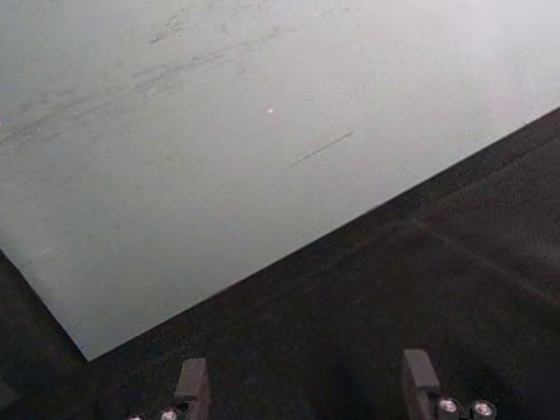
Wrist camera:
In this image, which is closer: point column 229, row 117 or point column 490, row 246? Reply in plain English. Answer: Of point column 229, row 117 and point column 490, row 246, the one in front from the camera's view is point column 490, row 246.
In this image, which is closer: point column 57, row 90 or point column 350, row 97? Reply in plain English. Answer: Of point column 57, row 90 and point column 350, row 97, the one in front from the camera's view is point column 57, row 90.
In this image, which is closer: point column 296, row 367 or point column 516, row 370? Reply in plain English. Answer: Of point column 296, row 367 and point column 516, row 370, the one in front from the camera's view is point column 516, row 370.
